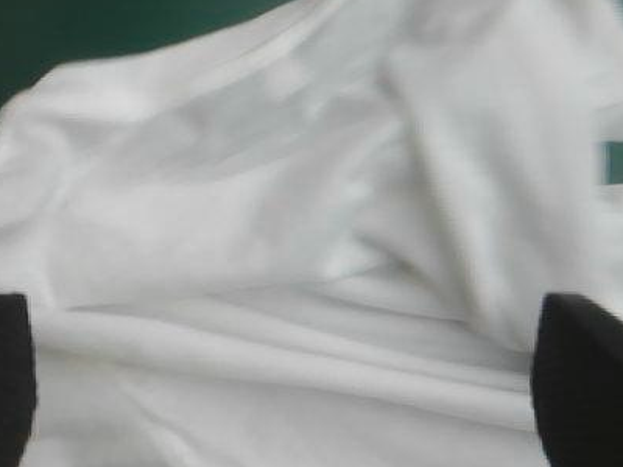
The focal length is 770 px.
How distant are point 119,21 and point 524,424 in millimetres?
213

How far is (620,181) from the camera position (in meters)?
0.33

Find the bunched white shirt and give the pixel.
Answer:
(307, 168)

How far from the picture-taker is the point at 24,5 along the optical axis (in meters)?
0.29

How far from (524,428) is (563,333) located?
19.0 cm

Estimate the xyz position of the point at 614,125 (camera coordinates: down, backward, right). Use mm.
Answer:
(-44, -314, 122)

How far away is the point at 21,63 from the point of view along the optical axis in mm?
288

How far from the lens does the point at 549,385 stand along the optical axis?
4.67 inches

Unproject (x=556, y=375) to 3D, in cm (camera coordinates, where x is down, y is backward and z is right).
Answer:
(2.0, -11.6, 3.5)

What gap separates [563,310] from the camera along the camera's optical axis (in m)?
0.11

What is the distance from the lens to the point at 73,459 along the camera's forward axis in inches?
10.54

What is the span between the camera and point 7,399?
110 mm

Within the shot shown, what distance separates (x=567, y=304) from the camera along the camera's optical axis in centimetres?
11.4
